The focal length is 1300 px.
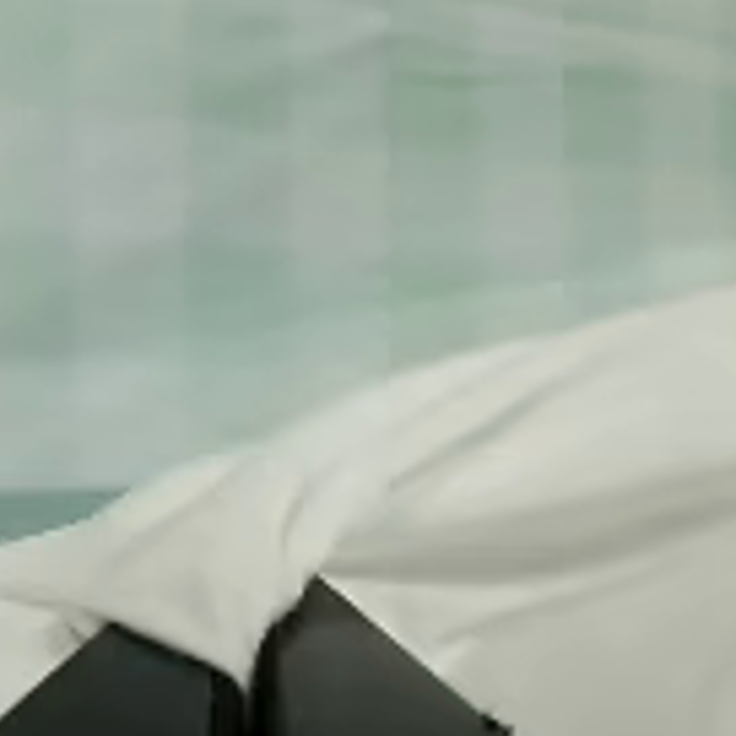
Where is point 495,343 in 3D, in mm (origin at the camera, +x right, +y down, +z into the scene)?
(47, -9, 488)

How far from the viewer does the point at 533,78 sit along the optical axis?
0.51m

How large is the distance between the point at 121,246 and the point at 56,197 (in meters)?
0.03

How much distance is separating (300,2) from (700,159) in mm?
185

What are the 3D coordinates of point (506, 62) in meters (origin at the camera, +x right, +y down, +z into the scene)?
(0.052, -0.116, 0.500)

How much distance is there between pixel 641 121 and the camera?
530mm

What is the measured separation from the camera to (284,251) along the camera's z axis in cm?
44.9

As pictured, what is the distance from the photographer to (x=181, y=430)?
42.6 centimetres

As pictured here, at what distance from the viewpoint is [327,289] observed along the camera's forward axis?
0.46 meters

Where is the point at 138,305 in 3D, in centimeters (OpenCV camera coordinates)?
(-7.5, -2.0, 42.2)

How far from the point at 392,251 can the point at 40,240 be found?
0.422 feet

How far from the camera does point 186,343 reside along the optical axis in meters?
0.43

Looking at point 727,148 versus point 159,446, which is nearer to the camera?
point 159,446

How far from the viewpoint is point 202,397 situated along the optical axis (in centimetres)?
43.0

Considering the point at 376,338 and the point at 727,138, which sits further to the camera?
the point at 727,138

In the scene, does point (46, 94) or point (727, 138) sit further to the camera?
point (727, 138)

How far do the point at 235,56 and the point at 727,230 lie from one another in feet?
0.73

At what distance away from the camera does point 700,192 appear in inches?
21.35

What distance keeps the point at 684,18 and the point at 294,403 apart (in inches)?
9.39

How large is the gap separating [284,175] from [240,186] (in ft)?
0.06

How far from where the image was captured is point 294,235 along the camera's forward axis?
1.482 feet
